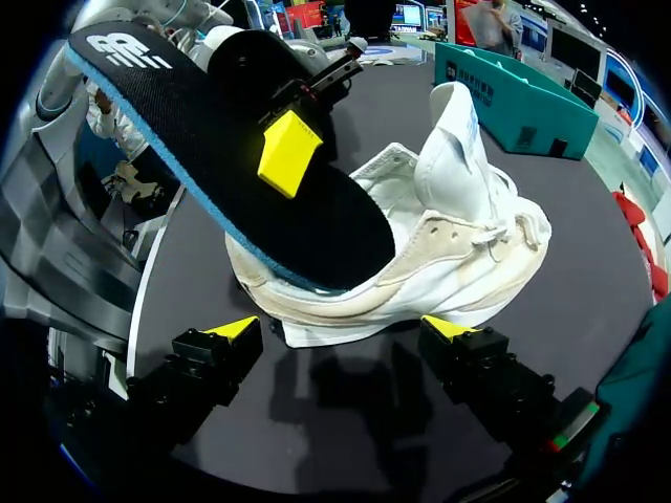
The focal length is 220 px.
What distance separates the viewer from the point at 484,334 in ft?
0.247

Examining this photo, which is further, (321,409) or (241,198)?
(321,409)

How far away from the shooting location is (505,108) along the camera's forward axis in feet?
0.805

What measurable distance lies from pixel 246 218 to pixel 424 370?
0.177 meters

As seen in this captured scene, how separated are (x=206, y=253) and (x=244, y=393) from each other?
7.39 inches

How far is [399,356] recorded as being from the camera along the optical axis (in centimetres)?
16.6

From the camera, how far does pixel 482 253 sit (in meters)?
0.124

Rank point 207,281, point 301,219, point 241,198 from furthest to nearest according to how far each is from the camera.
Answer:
point 207,281, point 301,219, point 241,198

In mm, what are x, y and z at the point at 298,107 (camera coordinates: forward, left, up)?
(108, 22, 76)

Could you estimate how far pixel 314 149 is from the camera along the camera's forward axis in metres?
0.107

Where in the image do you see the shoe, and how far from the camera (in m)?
(461,236), 0.105 m

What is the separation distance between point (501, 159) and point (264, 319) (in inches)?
16.19

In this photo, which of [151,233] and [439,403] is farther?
[151,233]

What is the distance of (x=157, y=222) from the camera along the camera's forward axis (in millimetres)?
699

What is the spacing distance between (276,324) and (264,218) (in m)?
0.148

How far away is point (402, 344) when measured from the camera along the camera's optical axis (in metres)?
0.172

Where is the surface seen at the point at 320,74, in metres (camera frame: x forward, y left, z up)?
(0.130, 0.013, 0.123)

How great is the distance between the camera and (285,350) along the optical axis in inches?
7.23
